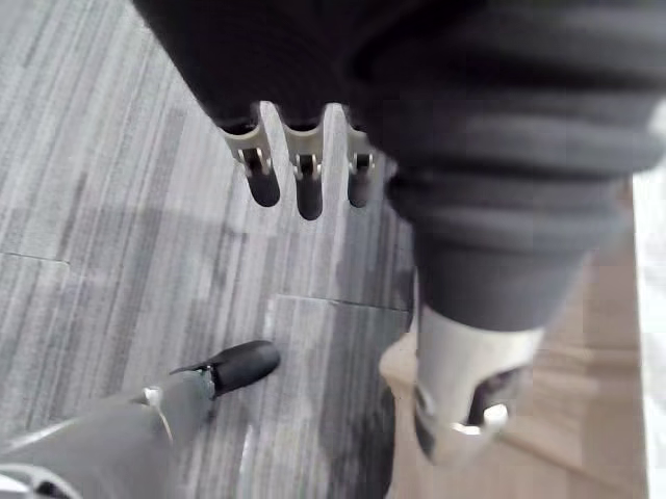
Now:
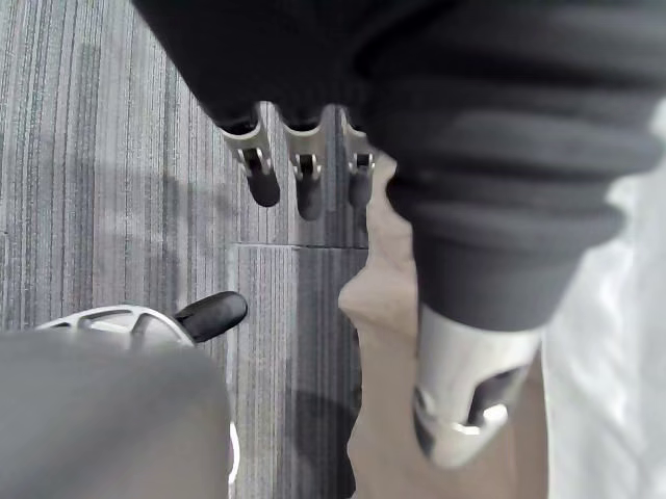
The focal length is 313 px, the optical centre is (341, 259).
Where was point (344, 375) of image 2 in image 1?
[369, 446]
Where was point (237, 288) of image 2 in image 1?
[272, 338]
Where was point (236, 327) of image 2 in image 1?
[266, 379]
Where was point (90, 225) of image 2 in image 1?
[147, 263]
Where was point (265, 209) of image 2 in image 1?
[308, 261]
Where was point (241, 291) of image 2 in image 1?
[276, 342]
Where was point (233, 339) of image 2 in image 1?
[261, 391]
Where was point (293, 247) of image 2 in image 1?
[331, 302]
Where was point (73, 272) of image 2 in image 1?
[122, 307]
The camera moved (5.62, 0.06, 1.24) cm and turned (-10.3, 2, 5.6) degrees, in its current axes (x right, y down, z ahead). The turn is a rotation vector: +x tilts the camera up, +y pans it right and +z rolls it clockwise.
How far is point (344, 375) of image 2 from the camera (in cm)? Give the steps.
Same point in image 1: (369, 446)
Lens distortion: small
Without the rotation = (369, 446) rotated by (10.3, -2, -5.6) degrees = (370, 373)
Shift in x = 370 - 344 = 26 px
Pixels from centre = 370 - 341 = 29 px
Depth = (focal length * move right - pixels from centre * move ahead) / shift = (313 * 5.62 - 29 * 1.24) / 26 = (1759.06 - 35.96) / 26 = 1723.1 / 26 = 66.3 cm
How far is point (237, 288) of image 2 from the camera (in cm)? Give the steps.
Same point in image 1: (272, 338)
Lens distortion: small
Without the rotation = (272, 338) rotated by (10.3, -2, -5.6) degrees = (268, 287)
Shift in x = 268 - 237 = 31 px
Pixels from centre = 268 - 341 = -73 px
Depth = (focal length * move right - pixels from centre * move ahead) / shift = (313 * 5.62 - (-73) * 1.24) / 31 = (1759.06 - (-90.52)) / 31 = 1849.58 / 31 = 59.7 cm
